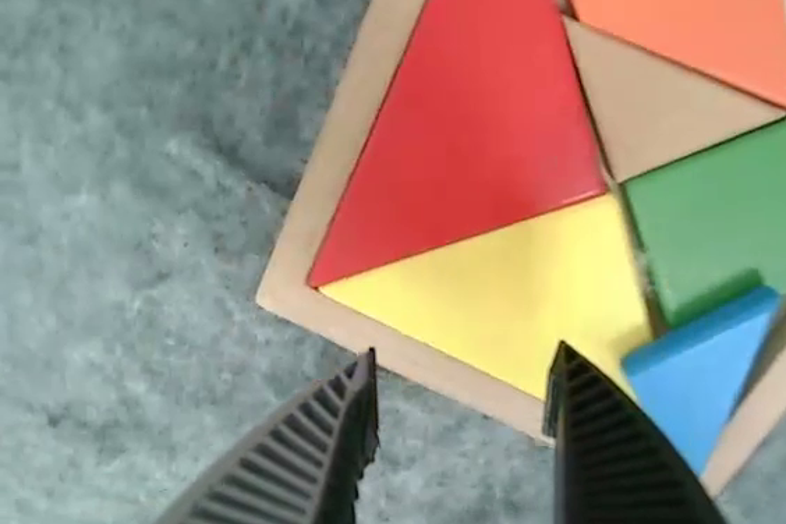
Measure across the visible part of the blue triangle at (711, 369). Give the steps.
Actual span ≈ 2.0 cm
Edge pixels: (654, 341), (743, 385)
Span in pixels = √((743 - 654)² + (385 - 341)²) = 99 px
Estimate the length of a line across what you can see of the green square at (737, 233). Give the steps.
Actual span ≈ 3.0 cm
Edge pixels: (712, 149), (753, 285)
Span in pixels = √((753 - 712)² + (285 - 149)²) = 142 px
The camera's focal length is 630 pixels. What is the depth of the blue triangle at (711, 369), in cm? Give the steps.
Depth = focal length · actual span / span in pixels = 630 · 2.0 / 99 = 12.7 cm
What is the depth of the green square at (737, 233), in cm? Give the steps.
Depth = focal length · actual span / span in pixels = 630 · 3.0 / 142 = 13.3 cm
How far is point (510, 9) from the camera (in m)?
0.113
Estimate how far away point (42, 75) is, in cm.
12.8
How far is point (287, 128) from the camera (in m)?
0.130
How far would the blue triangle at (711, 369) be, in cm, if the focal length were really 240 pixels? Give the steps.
Depth = focal length · actual span / span in pixels = 240 · 2.0 / 99 = 4.8 cm
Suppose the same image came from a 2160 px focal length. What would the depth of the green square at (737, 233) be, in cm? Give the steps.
Depth = focal length · actual span / span in pixels = 2160 · 3.0 / 142 = 45.6 cm
